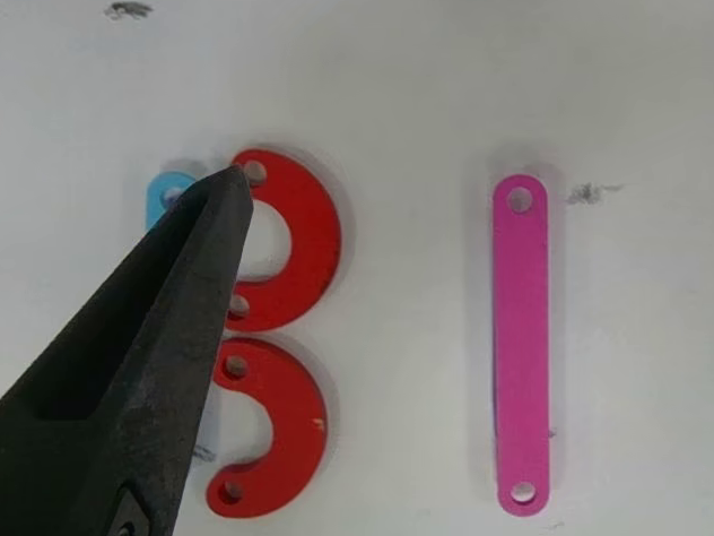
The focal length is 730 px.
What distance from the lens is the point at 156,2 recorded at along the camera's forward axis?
0.274 m

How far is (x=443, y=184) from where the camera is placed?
27.1cm

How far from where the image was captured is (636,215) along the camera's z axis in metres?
0.263

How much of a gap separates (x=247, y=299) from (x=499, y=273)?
94 mm

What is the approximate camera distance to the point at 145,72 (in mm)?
279

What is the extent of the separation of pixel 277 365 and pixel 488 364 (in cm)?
8.0

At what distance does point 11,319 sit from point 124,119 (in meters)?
0.089

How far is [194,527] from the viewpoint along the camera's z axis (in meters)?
0.310

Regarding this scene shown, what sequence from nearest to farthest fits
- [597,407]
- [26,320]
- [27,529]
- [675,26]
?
1. [27,529]
2. [675,26]
3. [597,407]
4. [26,320]

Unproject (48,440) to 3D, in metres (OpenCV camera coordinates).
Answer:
(-0.030, 0.017, 0.079)

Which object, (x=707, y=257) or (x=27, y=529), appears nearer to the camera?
(x=27, y=529)

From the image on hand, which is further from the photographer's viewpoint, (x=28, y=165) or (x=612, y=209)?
(x=28, y=165)

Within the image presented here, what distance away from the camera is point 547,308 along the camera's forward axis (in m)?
0.262

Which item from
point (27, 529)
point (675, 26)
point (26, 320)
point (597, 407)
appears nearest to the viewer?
point (27, 529)

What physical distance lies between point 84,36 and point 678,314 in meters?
0.245

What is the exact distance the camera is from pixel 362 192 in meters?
0.276

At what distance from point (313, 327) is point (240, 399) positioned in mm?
41

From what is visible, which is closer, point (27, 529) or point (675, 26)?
point (27, 529)

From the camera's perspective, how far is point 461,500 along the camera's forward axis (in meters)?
0.293

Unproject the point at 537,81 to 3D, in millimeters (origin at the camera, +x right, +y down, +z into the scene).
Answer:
(67, -69, 260)

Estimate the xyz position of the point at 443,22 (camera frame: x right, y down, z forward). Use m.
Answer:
(0.032, -0.090, 0.261)

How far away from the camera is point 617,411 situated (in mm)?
278

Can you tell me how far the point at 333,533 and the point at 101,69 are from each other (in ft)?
0.651
